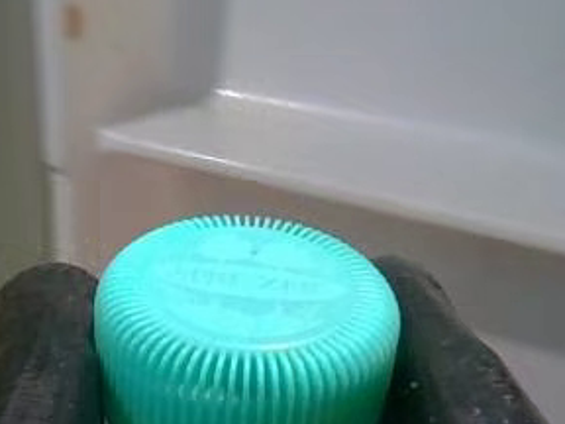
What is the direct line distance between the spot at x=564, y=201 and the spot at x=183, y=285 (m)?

0.273 metres

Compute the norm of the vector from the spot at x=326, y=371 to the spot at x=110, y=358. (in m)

0.020 metres

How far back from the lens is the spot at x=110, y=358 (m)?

0.074 metres

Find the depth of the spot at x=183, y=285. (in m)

0.079 metres

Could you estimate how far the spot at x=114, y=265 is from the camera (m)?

0.083 metres

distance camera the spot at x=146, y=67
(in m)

0.375 metres

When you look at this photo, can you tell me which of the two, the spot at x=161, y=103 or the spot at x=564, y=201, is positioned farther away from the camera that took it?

the spot at x=161, y=103

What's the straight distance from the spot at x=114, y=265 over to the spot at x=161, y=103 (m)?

0.308 metres

